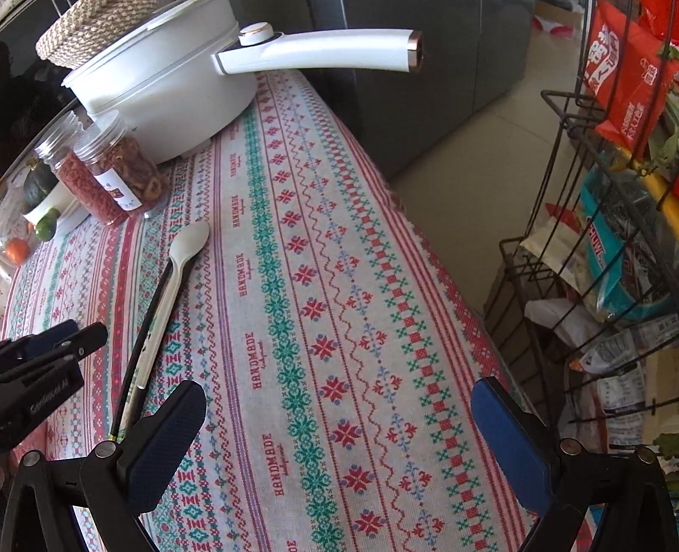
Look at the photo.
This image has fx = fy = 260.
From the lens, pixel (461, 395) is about 16.5 centimetres away.
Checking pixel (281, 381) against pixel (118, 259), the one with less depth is pixel (281, 381).
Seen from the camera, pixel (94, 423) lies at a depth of 19.2 centimetres.
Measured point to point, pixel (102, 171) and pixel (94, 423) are 23.4 centimetres apart.
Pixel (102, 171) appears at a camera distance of 22.1 centimetres.
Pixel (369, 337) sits 19.7 centimetres from the camera.
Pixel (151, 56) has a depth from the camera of 20.2 centimetres.
